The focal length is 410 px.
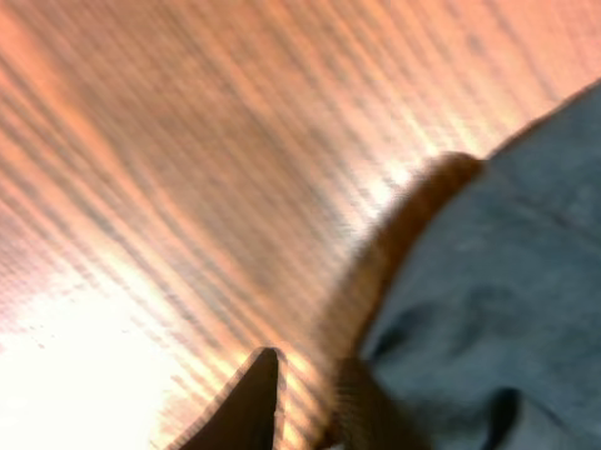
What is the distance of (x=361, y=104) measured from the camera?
0.393ft

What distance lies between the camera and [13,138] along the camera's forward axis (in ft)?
0.38

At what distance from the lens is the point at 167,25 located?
111 millimetres

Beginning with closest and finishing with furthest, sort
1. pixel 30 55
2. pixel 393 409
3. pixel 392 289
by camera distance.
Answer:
pixel 393 409
pixel 30 55
pixel 392 289

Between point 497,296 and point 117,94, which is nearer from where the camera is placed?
point 117,94

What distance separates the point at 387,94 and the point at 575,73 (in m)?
0.06

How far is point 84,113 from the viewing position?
115 millimetres

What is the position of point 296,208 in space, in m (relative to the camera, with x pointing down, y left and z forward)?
(-0.005, 0.001, 0.126)

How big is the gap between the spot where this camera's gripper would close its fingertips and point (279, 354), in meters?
0.05

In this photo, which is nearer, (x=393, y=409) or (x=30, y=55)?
(x=393, y=409)

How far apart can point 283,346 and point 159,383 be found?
4.4cm

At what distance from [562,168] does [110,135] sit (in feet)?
0.46

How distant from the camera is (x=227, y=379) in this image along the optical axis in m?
0.14

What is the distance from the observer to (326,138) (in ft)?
0.40

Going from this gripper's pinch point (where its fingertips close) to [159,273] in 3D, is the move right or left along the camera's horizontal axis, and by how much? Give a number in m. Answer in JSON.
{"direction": "left", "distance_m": 0.046}

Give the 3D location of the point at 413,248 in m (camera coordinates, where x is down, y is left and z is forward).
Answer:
(0.008, -0.037, 0.132)

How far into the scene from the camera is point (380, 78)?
118mm

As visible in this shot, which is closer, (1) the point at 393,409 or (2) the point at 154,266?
(1) the point at 393,409

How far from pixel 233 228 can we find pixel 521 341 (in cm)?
11.0

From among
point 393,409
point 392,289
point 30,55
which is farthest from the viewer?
point 392,289

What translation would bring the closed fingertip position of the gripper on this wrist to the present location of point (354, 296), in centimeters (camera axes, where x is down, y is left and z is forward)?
(-1.0, -1.7, 4.0)

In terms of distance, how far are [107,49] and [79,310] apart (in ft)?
0.26

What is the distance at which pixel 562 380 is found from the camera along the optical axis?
0.15 m

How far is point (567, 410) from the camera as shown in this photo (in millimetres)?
155

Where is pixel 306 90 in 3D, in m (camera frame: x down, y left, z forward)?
(-0.039, -0.002, 0.118)

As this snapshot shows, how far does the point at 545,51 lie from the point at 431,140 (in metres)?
0.04

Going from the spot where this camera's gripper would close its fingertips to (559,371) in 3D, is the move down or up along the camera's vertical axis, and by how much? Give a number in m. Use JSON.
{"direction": "down", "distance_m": 0.022}
